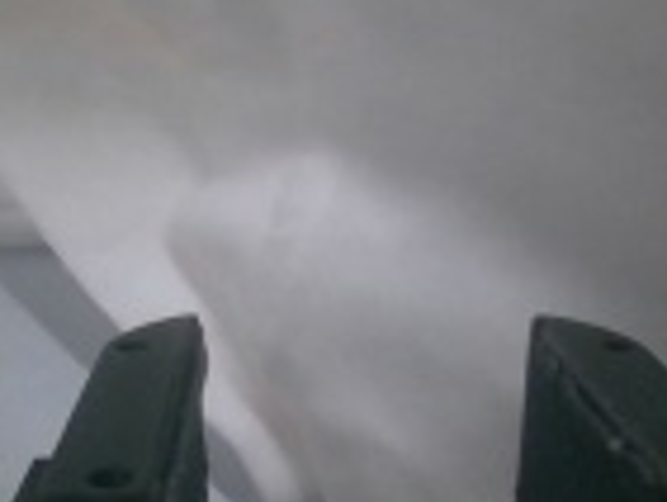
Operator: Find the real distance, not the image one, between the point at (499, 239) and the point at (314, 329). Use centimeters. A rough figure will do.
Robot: 3
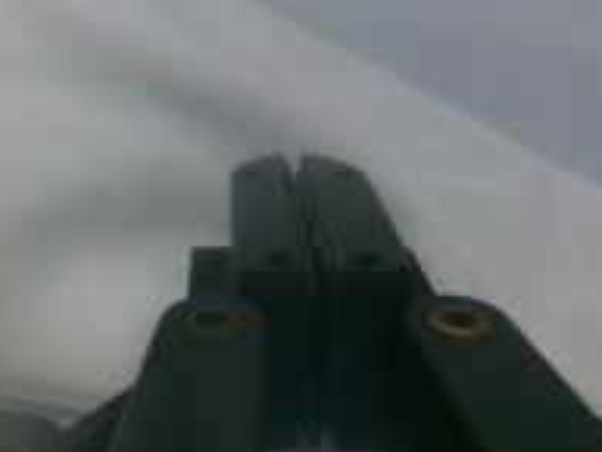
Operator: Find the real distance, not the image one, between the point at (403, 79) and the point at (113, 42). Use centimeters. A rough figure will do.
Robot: 6
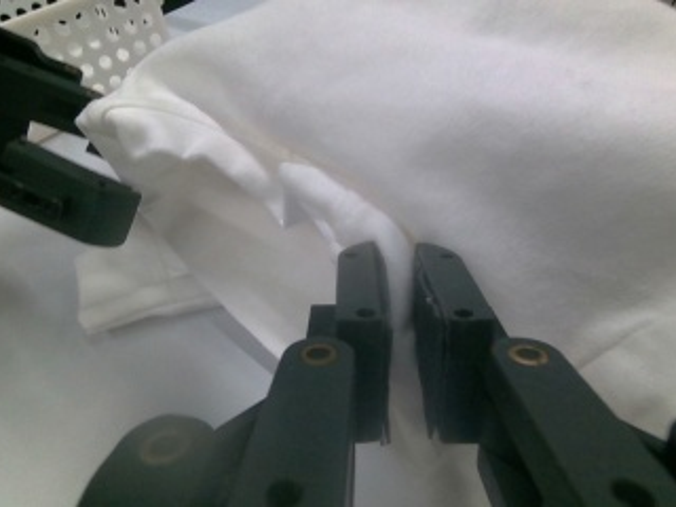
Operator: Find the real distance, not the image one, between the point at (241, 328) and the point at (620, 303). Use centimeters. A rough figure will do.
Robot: 14
